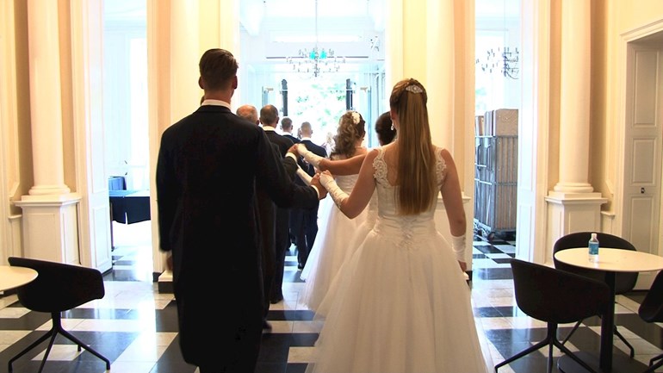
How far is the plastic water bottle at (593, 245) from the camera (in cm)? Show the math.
Endpoints: (593, 232), (593, 262)
Physical size ≈ 19.2 cm
Size in the image = 262 − 232 = 30 px
Focal length ≈ 520 px
Depth = focal length × physical size / size in the image = 520 × 19.2 / 30 = 332.8 cm
